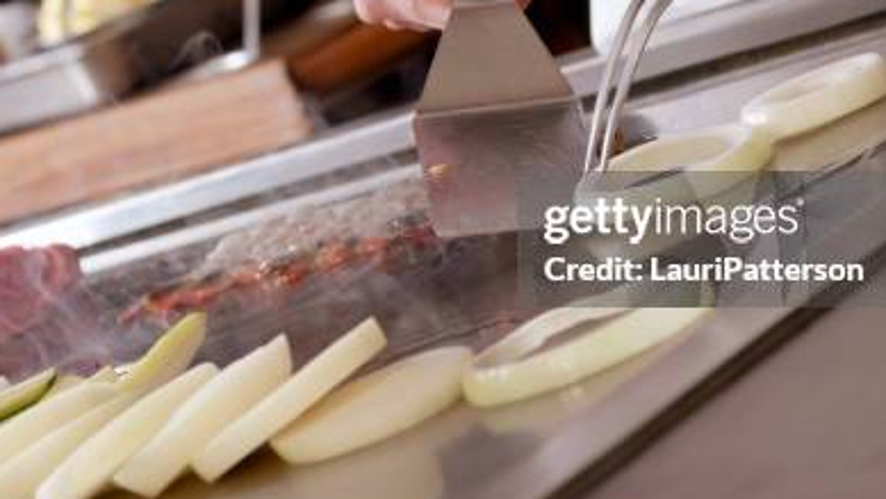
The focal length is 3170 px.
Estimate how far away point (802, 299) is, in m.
1.182
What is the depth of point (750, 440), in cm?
111.8
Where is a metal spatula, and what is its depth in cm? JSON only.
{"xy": [490, 96], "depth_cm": 149.4}
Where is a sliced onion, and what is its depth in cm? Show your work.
Location: (568, 354)
Edges: (465, 383), (707, 308)
Span in the image = √((707 − 465)² + (383 − 308)²) = 253 px
True span ≈ 9.6 cm
Depth = focal length × true span / span in the image = 3170 × 9.6 / 253 = 120.3 cm
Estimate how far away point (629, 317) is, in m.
1.211
